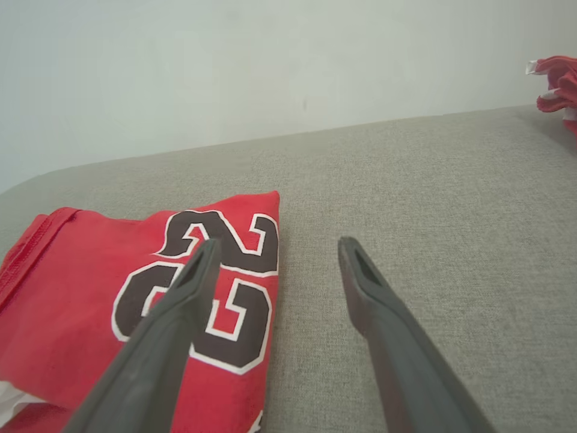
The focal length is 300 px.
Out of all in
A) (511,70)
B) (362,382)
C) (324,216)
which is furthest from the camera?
(511,70)

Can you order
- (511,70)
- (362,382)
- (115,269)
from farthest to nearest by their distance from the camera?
(511,70)
(115,269)
(362,382)

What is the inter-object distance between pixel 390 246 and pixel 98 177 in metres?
0.388

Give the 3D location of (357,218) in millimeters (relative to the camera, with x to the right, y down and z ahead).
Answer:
(53, 1, 227)

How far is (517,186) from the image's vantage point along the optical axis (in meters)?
0.225

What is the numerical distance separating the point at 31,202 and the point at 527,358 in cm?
50.6

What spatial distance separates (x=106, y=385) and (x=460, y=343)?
0.153 m

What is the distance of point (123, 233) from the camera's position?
0.197 m

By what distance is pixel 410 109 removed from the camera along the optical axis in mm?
565

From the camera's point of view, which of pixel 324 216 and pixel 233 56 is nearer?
pixel 324 216

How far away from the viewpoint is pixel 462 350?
0.139m

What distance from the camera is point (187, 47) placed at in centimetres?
56.6

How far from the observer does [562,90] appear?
0.878 ft

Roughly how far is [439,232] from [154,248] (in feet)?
0.612

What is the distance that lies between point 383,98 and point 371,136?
24.4 cm

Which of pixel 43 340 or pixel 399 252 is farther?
pixel 399 252

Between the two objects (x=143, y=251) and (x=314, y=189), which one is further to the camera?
(x=314, y=189)

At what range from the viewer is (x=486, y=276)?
0.167 metres

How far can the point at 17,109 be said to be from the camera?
68.7 centimetres

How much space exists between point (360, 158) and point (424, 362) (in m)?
0.270

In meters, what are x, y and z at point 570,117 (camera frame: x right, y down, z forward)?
(0.281, -0.099, 0.289)

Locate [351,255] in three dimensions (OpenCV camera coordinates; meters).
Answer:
(0.021, 0.013, 0.099)

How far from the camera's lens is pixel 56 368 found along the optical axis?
137 mm
